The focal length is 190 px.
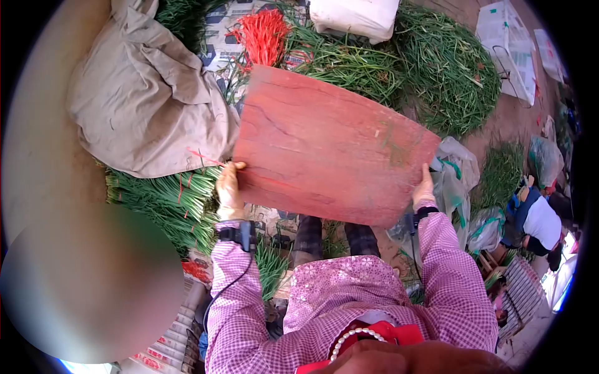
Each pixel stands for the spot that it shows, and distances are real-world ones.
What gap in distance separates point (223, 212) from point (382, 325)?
400 mm

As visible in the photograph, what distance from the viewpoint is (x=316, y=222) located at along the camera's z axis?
30.44 inches

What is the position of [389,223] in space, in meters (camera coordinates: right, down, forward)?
(0.359, 0.154, 0.646)

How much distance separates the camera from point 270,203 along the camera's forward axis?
56.9 centimetres

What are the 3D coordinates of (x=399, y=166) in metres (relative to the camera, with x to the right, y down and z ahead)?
(0.329, -0.051, 0.530)

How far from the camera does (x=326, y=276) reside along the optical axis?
52.6 centimetres

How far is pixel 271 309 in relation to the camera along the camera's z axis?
1.435 meters

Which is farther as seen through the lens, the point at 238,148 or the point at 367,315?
the point at 238,148

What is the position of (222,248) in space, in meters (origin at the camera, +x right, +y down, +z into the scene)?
(-0.158, 0.148, 0.394)

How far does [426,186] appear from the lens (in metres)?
0.492

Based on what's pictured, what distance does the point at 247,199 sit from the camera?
55.0cm

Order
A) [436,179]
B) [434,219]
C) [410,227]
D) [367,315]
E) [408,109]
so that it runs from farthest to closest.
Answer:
[408,109] → [436,179] → [410,227] → [434,219] → [367,315]

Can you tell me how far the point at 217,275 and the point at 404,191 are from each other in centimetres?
61.1

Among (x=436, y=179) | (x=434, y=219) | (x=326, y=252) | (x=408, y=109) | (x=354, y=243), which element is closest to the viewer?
(x=434, y=219)

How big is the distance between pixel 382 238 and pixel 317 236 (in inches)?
29.38

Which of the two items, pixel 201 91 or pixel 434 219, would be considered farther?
pixel 201 91

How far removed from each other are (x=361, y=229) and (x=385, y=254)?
739 millimetres

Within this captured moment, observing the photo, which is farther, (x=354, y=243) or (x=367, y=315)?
(x=354, y=243)

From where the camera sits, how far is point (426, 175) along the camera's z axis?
0.502 meters

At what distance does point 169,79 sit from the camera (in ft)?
1.970

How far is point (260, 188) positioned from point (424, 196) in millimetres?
482

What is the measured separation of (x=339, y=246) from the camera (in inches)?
47.85

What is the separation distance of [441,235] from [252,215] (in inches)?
36.81
